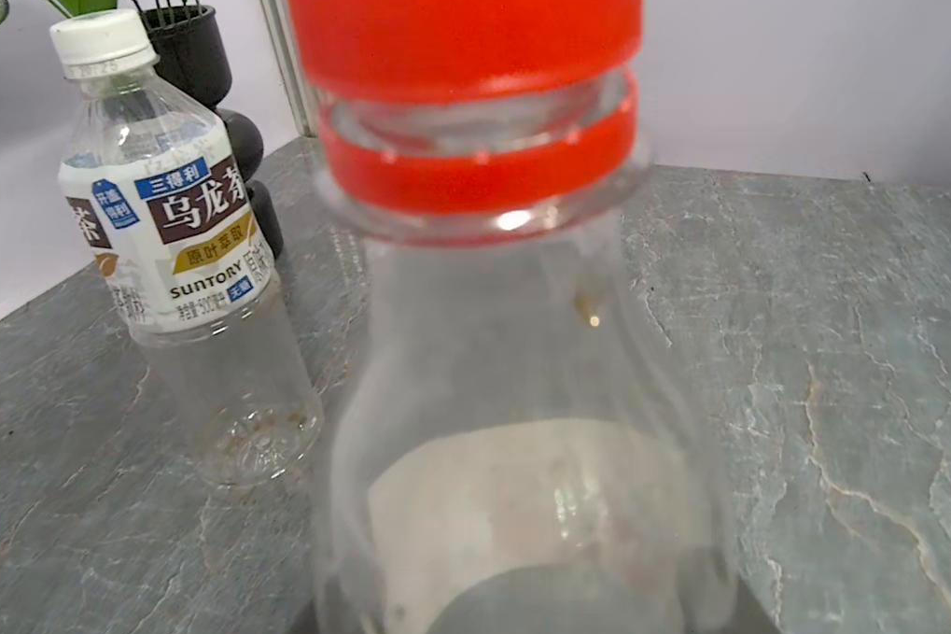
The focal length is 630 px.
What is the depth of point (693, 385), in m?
0.344
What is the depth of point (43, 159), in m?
0.527
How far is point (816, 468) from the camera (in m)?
0.292
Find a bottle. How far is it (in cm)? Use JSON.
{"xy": [150, 179], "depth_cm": 23.5}
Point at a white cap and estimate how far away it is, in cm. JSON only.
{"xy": [101, 43], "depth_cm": 22.7}
